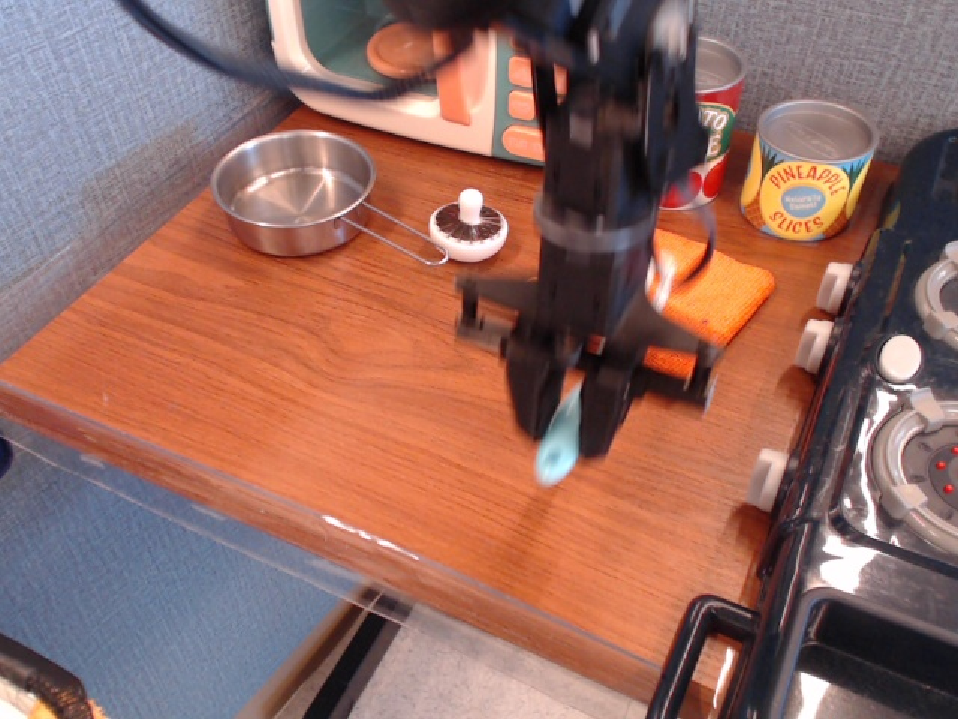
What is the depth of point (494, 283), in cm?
35.1
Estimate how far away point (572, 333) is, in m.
0.330
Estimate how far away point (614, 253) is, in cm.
29.7
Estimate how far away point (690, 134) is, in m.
0.287
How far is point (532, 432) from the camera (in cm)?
37.3
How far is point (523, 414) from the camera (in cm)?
36.7
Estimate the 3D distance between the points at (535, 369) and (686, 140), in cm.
10.4
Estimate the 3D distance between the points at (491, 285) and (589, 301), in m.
0.047
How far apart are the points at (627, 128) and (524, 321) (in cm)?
9.5
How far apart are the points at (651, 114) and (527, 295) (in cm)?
10.1
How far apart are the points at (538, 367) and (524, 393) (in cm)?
1.7
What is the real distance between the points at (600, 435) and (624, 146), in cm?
12.4
